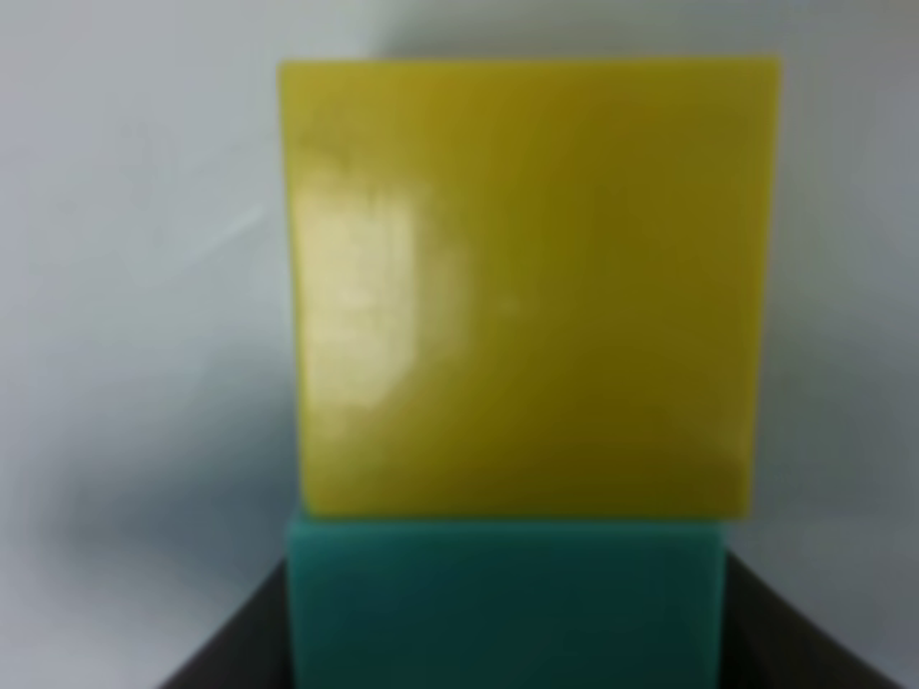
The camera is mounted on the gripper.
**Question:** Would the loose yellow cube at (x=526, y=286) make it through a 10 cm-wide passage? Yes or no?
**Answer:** yes

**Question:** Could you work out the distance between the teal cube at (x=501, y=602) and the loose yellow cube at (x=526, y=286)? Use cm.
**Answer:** approximately 3.4 cm

